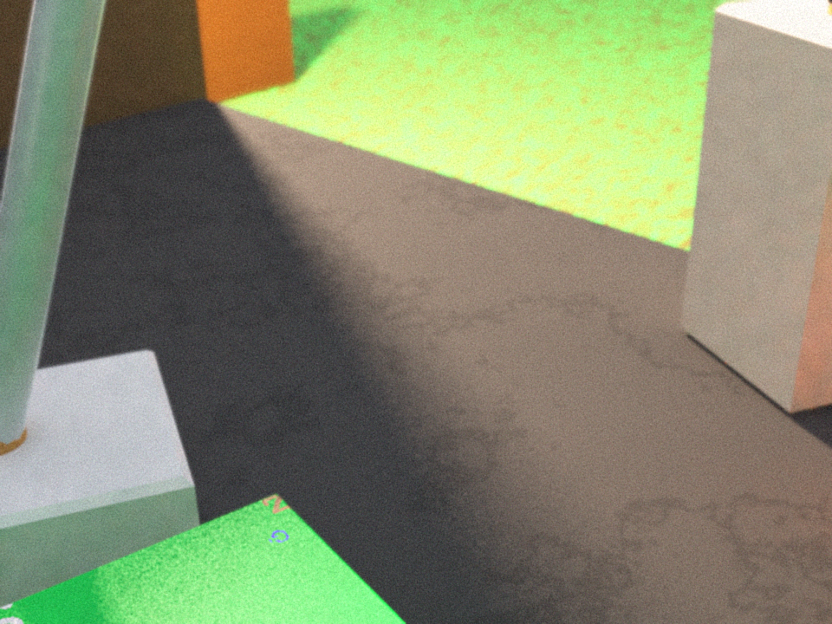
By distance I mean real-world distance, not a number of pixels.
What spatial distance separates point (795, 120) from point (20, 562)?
22.2 cm

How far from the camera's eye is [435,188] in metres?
0.484

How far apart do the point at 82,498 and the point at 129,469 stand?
0.013 meters

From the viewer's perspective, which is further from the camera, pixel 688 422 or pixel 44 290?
pixel 688 422

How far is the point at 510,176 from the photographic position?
2.252m

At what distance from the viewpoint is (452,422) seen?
31.2 centimetres

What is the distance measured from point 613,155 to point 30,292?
87.29 inches

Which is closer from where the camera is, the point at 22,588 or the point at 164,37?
the point at 22,588

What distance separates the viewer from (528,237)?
432 mm

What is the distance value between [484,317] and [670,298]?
0.223ft

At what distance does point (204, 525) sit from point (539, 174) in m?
2.098

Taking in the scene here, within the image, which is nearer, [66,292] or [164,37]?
[66,292]

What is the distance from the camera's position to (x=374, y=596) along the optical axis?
0.623 ft

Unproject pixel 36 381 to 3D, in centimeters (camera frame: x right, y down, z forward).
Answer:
(-10.0, 1.8, 28.3)

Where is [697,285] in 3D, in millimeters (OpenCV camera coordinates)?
(90, -9, 344)

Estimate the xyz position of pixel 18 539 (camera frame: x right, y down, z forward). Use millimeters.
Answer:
(-87, 50, 234)

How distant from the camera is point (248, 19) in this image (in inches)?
108.81

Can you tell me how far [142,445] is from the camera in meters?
0.255

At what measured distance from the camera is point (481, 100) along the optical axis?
2.759 m

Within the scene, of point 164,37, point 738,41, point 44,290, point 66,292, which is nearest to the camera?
point 44,290

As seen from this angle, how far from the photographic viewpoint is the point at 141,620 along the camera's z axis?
0.185 m

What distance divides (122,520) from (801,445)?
7.21 inches

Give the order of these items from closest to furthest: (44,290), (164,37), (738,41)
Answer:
(44,290) < (738,41) < (164,37)
